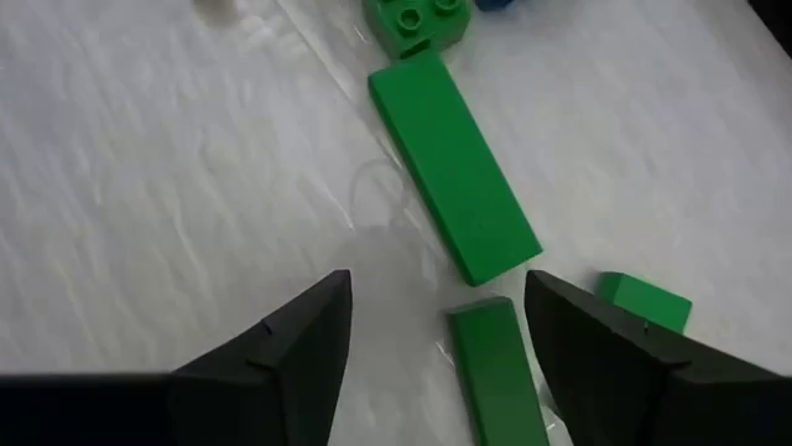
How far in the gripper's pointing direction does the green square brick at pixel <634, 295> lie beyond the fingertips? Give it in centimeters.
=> 3.4 cm
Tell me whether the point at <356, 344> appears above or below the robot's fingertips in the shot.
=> below
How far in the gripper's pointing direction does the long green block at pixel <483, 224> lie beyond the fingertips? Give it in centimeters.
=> 4.6 cm
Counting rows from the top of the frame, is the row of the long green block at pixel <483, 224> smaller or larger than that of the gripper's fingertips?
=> smaller
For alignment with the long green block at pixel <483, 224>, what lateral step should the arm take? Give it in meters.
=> right: 0.022 m
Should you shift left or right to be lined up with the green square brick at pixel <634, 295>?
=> right
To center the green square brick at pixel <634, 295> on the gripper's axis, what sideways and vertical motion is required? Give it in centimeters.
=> right: 7.8 cm and down: 2.1 cm
